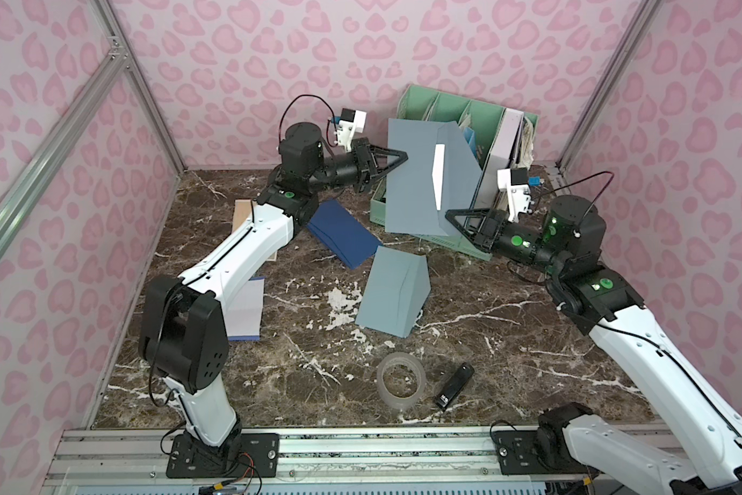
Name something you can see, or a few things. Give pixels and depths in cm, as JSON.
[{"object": "small black stapler", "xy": [453, 388], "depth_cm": 79.6}, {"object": "clear tape roll", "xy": [405, 358], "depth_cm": 82.7}]
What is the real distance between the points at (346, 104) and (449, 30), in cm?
32.3
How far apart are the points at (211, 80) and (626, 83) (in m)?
1.05
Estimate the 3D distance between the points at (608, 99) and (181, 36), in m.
1.09
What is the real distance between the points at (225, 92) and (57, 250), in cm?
54.1
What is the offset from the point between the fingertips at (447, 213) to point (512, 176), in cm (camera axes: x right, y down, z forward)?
9.4, -6.1, -4.7
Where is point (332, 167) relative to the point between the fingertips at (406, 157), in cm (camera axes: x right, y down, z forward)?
-13.2, 2.2, -5.0
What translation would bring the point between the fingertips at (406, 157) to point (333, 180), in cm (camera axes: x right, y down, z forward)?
-13.0, 4.4, -4.6
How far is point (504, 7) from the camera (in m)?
0.92
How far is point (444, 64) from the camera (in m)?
1.03
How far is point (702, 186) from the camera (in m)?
0.81
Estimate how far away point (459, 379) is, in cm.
83.4
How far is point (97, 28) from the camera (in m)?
0.90
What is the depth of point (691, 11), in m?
0.82
